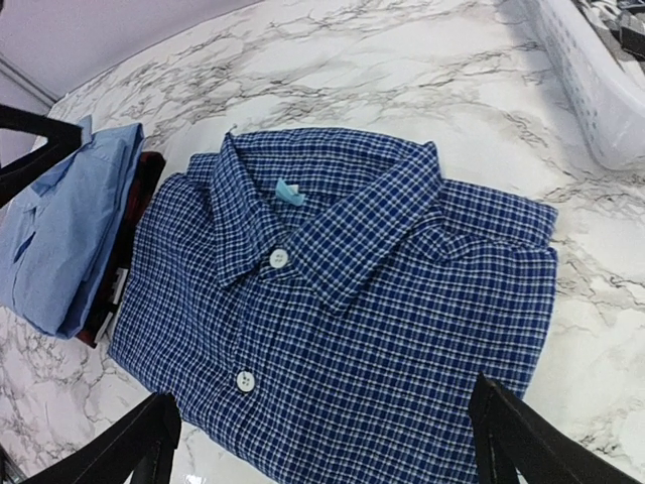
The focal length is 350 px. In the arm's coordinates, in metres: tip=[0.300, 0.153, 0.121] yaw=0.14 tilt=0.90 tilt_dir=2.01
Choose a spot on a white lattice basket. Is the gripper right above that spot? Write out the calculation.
White lattice basket: pixel (595, 91)
Spot straight below the gripper: (371, 397)
Error right in the picture ≈ 0.152 m
Error up in the picture ≈ 0.139 m
Picture right, in the arm's axes = (cos(yaw), sin(yaw)) = (cos(0.14), sin(0.14)) = (0.990, 0.140)
Picture up, in the arm's axes = (-sin(yaw), cos(yaw)) = (-0.140, 0.990)
Move = error right * picture right + error up * picture up = 0.152 * (0.990, 0.140) + 0.139 * (-0.140, 0.990) = (0.131, 0.159) m
New position = tip + move = (0.300, 0.153) + (0.131, 0.159) = (0.431, 0.312) m
Distance to move = sqrt(0.131^2 + 0.159^2) = 0.206 m
Lined up (within 0.02 m)? 0.206 >= 0.02, so no
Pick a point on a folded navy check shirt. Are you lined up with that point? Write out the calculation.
Folded navy check shirt: pixel (333, 304)
Spot straight below the gripper: (371, 397)
Error right in the picture ≈ -0.017 m
Error up in the picture ≈ 0.050 m
Picture right, in the arm's axes = (cos(yaw), sin(yaw)) = (cos(0.14), sin(0.14)) = (0.990, 0.140)
Picture up, in the arm's axes = (-sin(yaw), cos(yaw)) = (-0.140, 0.990)
Move = error right * picture right + error up * picture up = -0.017 * (0.990, 0.140) + 0.050 * (-0.140, 0.990) = (-0.024, 0.047) m
New position = tip + move = (0.300, 0.153) + (-0.024, 0.047) = (0.276, 0.200) m
Distance to move = sqrt((-0.024)^2 + 0.047^2) = 0.053 m
Lined up (within 0.02 m)? 0.053 >= 0.02, so no
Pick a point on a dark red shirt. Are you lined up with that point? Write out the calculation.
Dark red shirt: pixel (146, 176)
Spot straight below the gripper: (371, 397)
Error right in the picture ≈ -0.220 m
Error up in the picture ≈ 0.199 m
Picture right, in the arm's axes = (cos(yaw), sin(yaw)) = (cos(0.14), sin(0.14)) = (0.990, 0.140)
Picture up, in the arm's axes = (-sin(yaw), cos(yaw)) = (-0.140, 0.990)
Move = error right * picture right + error up * picture up = -0.220 * (0.990, 0.140) + 0.199 * (-0.140, 0.990) = (-0.246, 0.166) m
New position = tip + move = (0.300, 0.153) + (-0.246, 0.166) = (0.054, 0.319) m
Distance to move = sqrt((-0.246)^2 + 0.166^2) = 0.297 m
Lined up (within 0.02 m)? 0.297 >= 0.02, so no
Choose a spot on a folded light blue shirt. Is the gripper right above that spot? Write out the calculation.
Folded light blue shirt: pixel (60, 232)
Spot straight below the gripper: (371, 397)
Error right in the picture ≈ -0.280 m
Error up in the picture ≈ 0.126 m
Picture right, in the arm's axes = (cos(yaw), sin(yaw)) = (cos(0.14), sin(0.14)) = (0.990, 0.140)
Picture up, in the arm's axes = (-sin(yaw), cos(yaw)) = (-0.140, 0.990)
Move = error right * picture right + error up * picture up = -0.280 * (0.990, 0.140) + 0.126 * (-0.140, 0.990) = (-0.295, 0.086) m
New position = tip + move = (0.300, 0.153) + (-0.295, 0.086) = (0.005, 0.239) m
Distance to move = sqrt((-0.295)^2 + 0.086^2) = 0.307 m
Lined up (within 0.02 m)? 0.307 >= 0.02, so no
